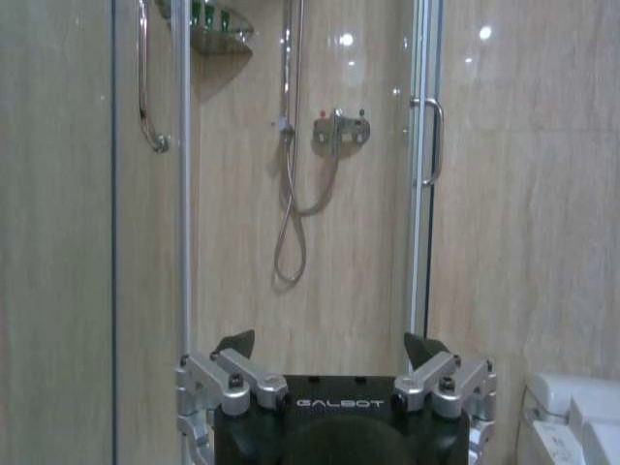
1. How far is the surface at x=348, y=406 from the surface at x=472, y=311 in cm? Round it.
The surface at x=348, y=406 and the surface at x=472, y=311 are 115 centimeters apart.
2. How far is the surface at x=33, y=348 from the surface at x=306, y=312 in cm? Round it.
The surface at x=33, y=348 and the surface at x=306, y=312 are 83 centimeters apart.
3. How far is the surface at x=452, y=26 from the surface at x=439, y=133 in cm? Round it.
The surface at x=452, y=26 and the surface at x=439, y=133 are 56 centimeters apart.
